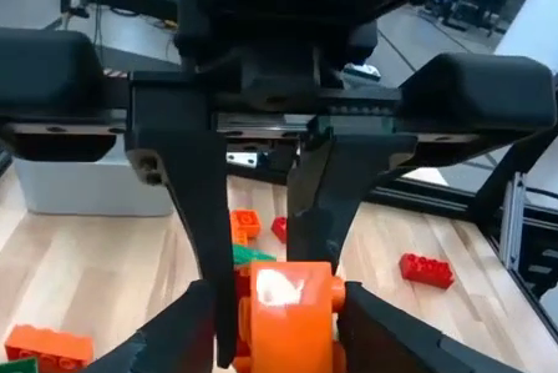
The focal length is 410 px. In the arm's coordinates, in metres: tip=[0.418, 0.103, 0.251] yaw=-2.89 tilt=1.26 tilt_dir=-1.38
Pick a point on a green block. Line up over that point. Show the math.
Green block: pixel (25, 369)
Spot straight below the gripper: below the picture
Offset right in the picture ≈ -0.135 m
Offset up in the picture ≈ 0.103 m
Picture right, in the arm's axes = (cos(yaw), sin(yaw)) = (cos(-2.89), sin(-2.89)) = (-0.969, -0.249)
Picture up, in the arm's axes = (-sin(yaw), cos(yaw)) = (0.249, -0.969)
Move = offset right × picture right + offset up × picture up = -0.135 × (-0.969, -0.249) + 0.103 × (0.249, -0.969) = (0.156, -0.066) m
New position = tip + move = (0.418, 0.103) + (0.156, -0.066) = (0.574, 0.037) m
Length of the move = √(0.156² + (-0.066)²) = 0.169 m
Lined up before moving (within 0.02 m)? 0.169 ≥ 0.02, so no
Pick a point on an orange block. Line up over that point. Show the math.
Orange block: pixel (60, 349)
Spot straight below the gripper: below the picture
Offset right in the picture ≈ -0.112 m
Offset up in the picture ≈ 0.118 m
Picture right, in the arm's axes = (cos(yaw), sin(yaw)) = (cos(-2.89), sin(-2.89)) = (-0.969, -0.249)
Picture up, in the arm's axes = (-sin(yaw), cos(yaw)) = (0.249, -0.969)
Move = offset right × picture right + offset up × picture up = -0.112 × (-0.969, -0.249) + 0.118 × (0.249, -0.969) = (0.138, -0.086) m
New position = tip + move = (0.418, 0.103) + (0.138, -0.086) = (0.556, 0.017) m
Length of the move = √(0.138² + (-0.086)²) = 0.163 m
Lined up before moving (within 0.02 m)? 0.163 ≥ 0.02, so no
